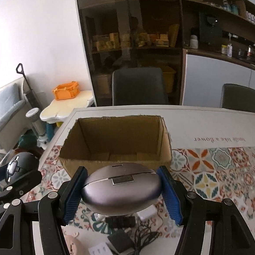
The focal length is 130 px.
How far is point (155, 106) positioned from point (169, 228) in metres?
0.545

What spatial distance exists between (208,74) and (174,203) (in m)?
1.149

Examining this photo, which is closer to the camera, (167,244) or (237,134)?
(167,244)

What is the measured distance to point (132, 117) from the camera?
33.4cm

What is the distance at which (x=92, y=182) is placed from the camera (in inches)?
3.35

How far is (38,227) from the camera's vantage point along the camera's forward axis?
0.771 feet

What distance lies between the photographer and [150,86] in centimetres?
90.7

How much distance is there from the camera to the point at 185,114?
595 millimetres

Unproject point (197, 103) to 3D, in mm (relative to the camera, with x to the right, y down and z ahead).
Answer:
(625, -217, 1075)

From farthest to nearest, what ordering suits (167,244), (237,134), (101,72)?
1. (101,72)
2. (237,134)
3. (167,244)

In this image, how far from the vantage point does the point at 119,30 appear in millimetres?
933

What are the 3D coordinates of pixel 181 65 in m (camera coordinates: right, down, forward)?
(0.466, -0.539, 1.013)

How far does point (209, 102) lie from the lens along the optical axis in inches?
40.90

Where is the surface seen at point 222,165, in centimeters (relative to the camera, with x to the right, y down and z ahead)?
(32.0, 12.2, 35.6)

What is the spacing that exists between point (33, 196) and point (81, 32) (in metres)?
1.186

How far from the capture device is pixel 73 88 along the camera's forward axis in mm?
1424

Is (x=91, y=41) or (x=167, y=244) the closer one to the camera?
(x=167, y=244)

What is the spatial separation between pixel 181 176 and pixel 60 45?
1.727m

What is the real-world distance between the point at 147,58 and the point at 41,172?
3.849 ft

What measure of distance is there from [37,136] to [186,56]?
1825 mm

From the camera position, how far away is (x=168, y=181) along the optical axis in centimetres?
8.5

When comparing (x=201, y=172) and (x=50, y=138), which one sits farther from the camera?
(x=50, y=138)

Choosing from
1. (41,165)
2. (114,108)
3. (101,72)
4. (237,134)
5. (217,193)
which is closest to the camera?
(217,193)
